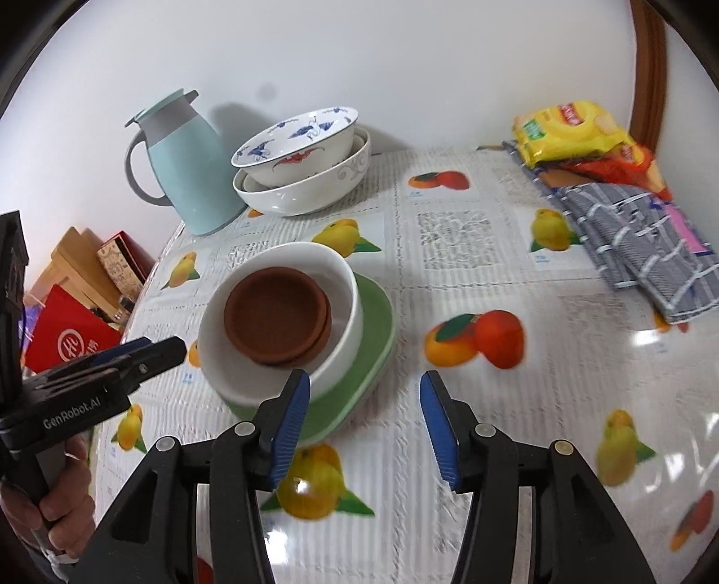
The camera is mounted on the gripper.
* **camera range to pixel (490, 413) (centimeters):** 17.4
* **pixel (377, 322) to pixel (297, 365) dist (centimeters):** 6.0
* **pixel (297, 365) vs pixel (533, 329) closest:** pixel (297, 365)
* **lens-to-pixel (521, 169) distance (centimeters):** 32.9
